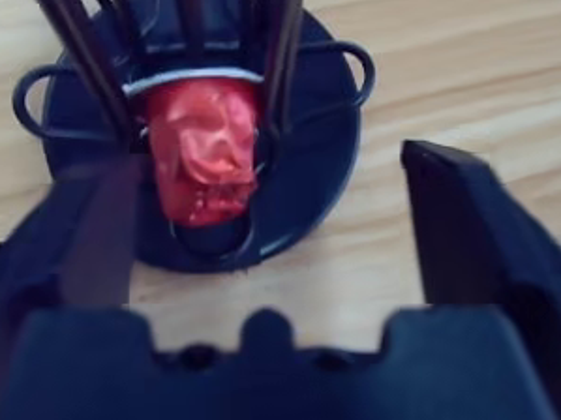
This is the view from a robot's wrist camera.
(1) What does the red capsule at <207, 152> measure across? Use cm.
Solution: 2.4
